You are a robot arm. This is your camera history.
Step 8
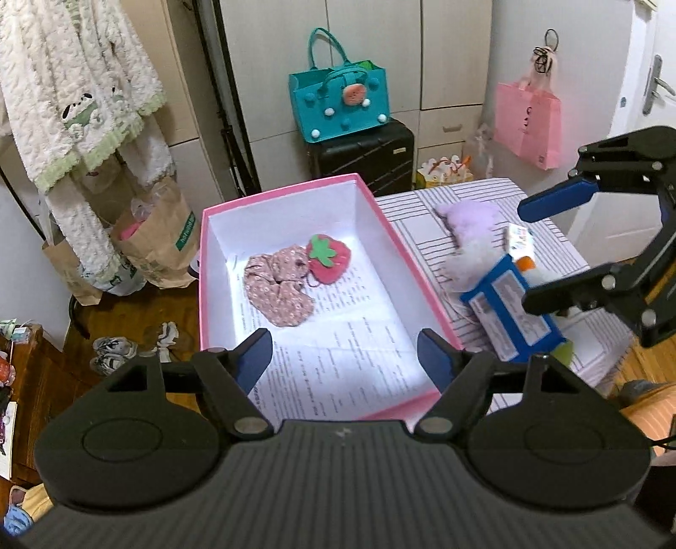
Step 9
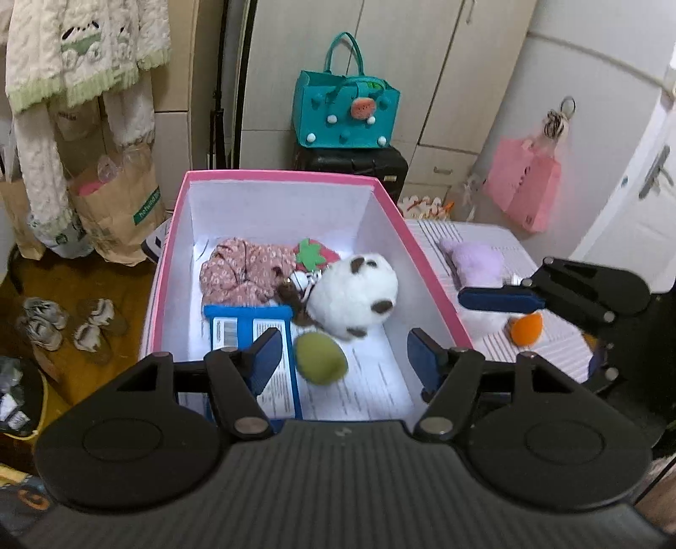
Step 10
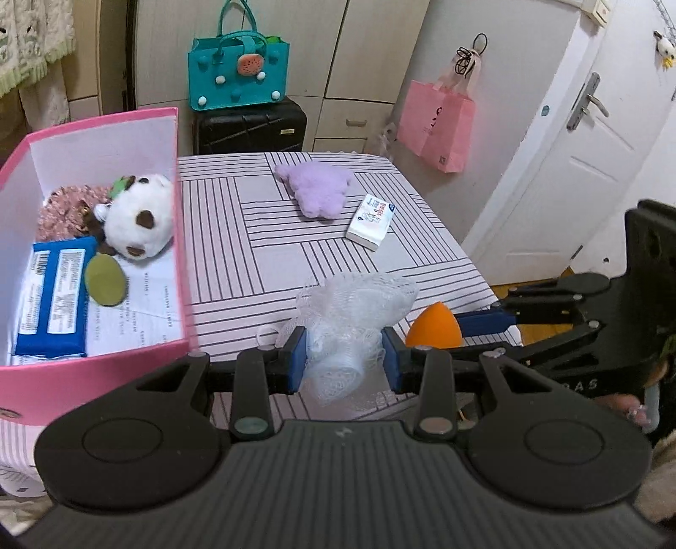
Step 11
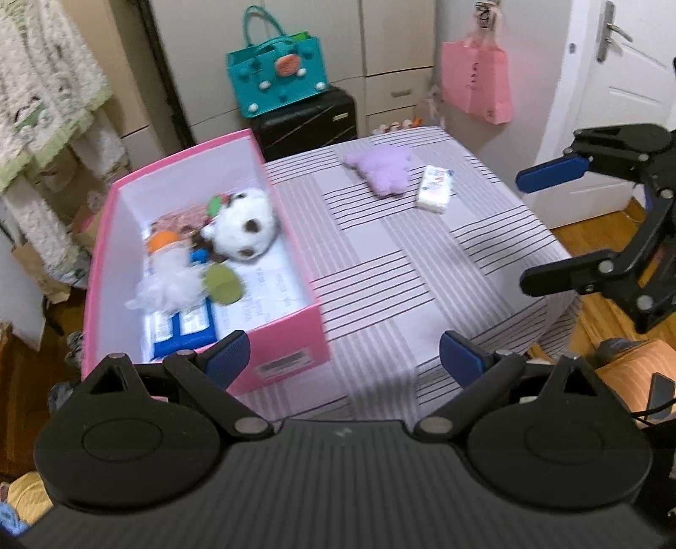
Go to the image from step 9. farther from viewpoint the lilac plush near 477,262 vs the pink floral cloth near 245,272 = The lilac plush.
